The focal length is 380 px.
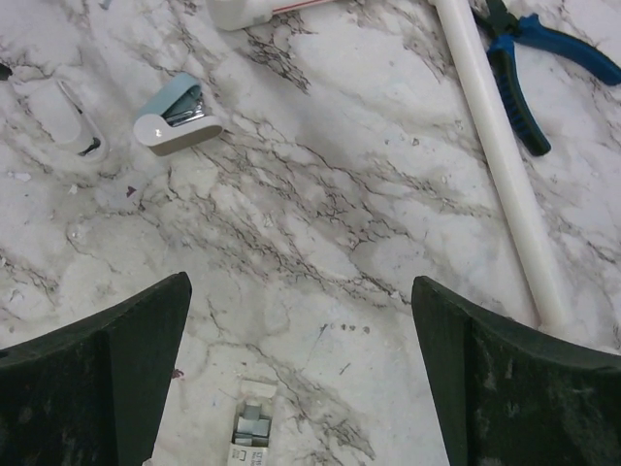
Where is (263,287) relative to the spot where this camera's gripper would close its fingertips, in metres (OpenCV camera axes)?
(-0.035, 0.023, 0.162)

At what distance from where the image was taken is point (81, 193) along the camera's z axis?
309 mm

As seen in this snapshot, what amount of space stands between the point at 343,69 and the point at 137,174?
7.85 inches

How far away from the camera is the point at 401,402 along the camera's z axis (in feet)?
1.013

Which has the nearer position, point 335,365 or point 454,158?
point 335,365

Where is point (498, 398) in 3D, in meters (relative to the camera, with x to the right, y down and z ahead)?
(0.039, 0.034, 0.080)

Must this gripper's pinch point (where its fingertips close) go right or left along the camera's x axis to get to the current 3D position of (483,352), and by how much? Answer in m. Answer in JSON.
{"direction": "right", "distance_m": 0.045}

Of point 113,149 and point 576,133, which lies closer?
point 113,149

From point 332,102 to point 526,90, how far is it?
0.180 m

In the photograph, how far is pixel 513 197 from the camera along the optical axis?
1.026 ft

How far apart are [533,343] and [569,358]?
1.2cm

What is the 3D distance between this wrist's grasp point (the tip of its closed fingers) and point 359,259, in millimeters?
175

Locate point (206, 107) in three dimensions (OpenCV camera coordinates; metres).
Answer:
(-0.092, -0.110, 0.324)

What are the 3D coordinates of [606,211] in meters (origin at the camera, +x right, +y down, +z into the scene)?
(0.265, -0.022, 0.339)

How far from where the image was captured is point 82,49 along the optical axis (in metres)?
0.322

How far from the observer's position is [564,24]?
35.6 centimetres

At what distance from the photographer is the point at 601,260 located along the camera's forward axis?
33.4 cm

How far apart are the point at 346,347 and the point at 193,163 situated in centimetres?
19.8

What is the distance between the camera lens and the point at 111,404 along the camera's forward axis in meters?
0.093

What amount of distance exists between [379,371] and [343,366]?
31 millimetres

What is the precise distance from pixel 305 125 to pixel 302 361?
0.197 m

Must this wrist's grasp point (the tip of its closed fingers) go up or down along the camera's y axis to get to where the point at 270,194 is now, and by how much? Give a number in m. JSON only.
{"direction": "up", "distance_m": 0.054}

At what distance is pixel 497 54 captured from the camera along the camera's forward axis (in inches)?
12.89

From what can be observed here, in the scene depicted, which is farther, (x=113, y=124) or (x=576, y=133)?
(x=576, y=133)

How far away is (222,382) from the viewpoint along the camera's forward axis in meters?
0.301
